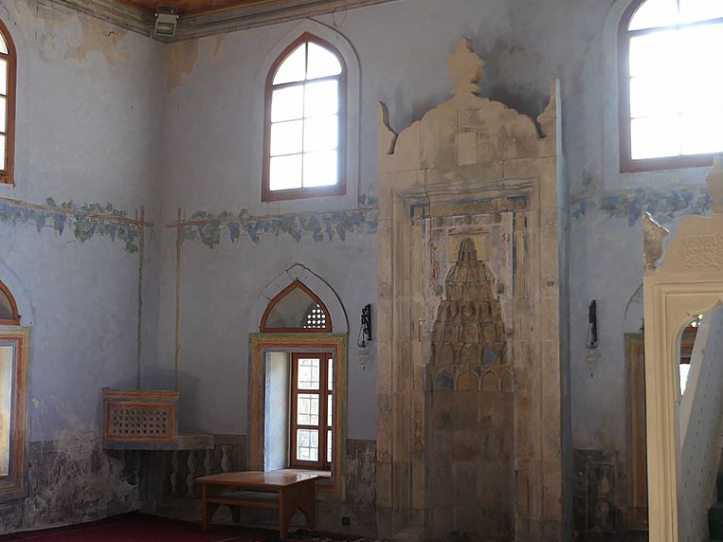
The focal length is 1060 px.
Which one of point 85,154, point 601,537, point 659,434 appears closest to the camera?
point 659,434

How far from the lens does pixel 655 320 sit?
5059 mm

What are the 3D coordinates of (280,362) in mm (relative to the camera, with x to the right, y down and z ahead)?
(-766, 867, 10109)

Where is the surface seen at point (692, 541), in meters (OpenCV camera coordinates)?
(1.59, 1.30, 5.15)

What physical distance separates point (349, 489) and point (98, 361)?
2.69m

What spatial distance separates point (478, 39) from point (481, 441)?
11.5 feet

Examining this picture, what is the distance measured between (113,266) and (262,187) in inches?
64.8

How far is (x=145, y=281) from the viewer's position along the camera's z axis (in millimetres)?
10617

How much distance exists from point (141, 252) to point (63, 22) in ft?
7.71

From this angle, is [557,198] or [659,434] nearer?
[659,434]

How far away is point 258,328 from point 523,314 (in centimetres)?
272

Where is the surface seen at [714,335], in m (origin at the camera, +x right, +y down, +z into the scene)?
(1.91, 0.35, 5.75)

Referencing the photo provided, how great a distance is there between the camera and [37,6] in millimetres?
9628

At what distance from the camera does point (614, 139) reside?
8.50 meters

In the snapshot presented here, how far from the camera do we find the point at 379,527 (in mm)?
9074

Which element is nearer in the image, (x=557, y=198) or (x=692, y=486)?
(x=692, y=486)

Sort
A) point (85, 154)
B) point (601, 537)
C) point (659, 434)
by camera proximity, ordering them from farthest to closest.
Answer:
1. point (85, 154)
2. point (601, 537)
3. point (659, 434)

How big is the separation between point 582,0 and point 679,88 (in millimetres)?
1141

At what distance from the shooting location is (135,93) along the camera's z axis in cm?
1062

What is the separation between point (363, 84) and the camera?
9.79 meters

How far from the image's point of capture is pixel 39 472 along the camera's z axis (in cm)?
935

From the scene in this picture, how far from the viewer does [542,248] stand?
853cm

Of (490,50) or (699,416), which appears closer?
(699,416)
